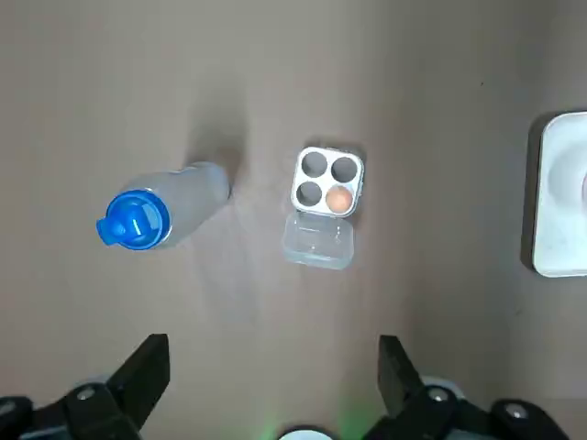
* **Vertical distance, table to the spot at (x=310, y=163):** 16 mm
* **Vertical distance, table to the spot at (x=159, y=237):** 241 mm
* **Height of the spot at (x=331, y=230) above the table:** 33 mm
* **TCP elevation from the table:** 452 mm
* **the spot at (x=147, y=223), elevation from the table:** 246 mm
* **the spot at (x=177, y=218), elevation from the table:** 212 mm
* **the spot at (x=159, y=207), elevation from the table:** 237 mm
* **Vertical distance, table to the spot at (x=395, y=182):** 0 mm
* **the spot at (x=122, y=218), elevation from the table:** 253 mm
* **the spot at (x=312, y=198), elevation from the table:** 18 mm
